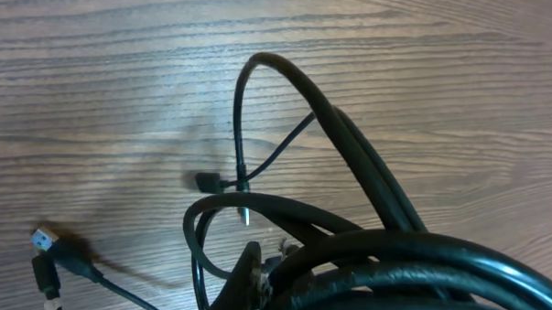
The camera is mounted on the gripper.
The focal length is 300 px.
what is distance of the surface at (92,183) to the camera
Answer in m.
0.202 m
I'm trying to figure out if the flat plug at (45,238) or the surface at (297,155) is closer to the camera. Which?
the flat plug at (45,238)
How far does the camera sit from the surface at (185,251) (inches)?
9.1 in
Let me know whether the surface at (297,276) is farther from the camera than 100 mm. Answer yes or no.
no
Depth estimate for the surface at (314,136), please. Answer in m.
0.269 m
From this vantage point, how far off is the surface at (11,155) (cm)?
18.3 cm
